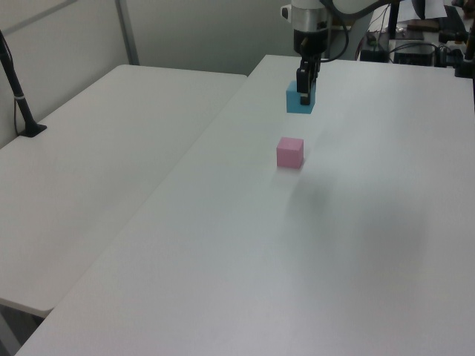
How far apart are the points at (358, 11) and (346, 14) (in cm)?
2.0
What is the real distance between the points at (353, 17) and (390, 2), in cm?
6.8
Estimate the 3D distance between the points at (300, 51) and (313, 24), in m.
0.07
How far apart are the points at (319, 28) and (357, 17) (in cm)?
12.5
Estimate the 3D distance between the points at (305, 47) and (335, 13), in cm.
14.9
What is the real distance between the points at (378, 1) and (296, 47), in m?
0.23
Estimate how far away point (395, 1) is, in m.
0.81
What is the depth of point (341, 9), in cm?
82.6
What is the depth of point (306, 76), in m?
1.00
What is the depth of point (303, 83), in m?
1.01
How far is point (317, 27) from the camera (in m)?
0.95
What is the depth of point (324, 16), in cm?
94.3
